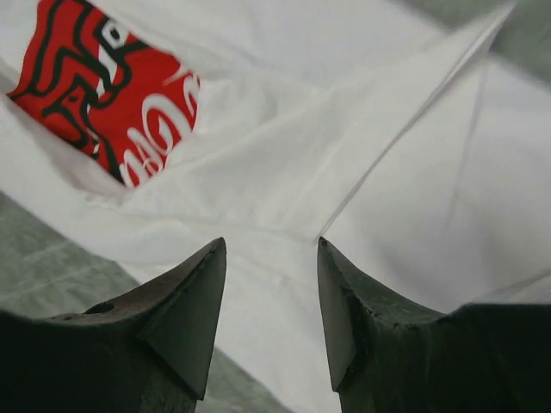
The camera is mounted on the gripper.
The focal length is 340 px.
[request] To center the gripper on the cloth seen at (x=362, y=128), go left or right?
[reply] Right.
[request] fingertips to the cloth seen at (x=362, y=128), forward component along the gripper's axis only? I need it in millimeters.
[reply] Roughly 97 mm.
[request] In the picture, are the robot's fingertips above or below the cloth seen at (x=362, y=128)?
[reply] Below.
